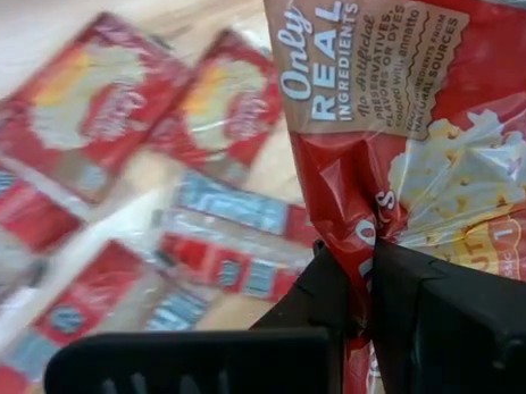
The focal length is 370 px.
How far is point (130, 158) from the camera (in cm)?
37.7
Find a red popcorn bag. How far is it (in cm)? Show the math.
Position in the image: (71, 125)
Endpoints: (40, 69), (141, 142)
Size in the image = √((141 - 40)² + (142 - 69)²) = 125 px
Physical size ≈ 12.0 cm
Depth = focal length · physical size / size in the image = 370 · 12.0 / 125 = 35.5 cm
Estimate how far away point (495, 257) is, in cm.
11.4
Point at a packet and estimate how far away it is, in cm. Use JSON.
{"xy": [122, 298], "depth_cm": 34.6}
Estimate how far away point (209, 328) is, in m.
0.362
